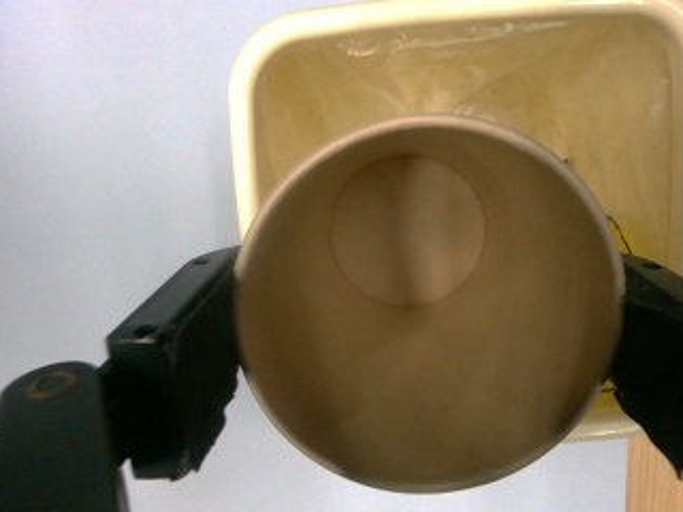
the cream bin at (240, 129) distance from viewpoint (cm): 16
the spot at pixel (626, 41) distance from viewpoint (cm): 16
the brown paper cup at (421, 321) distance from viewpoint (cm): 16
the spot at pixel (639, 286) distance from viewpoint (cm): 8
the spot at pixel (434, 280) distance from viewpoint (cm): 16
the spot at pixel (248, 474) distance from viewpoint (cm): 35
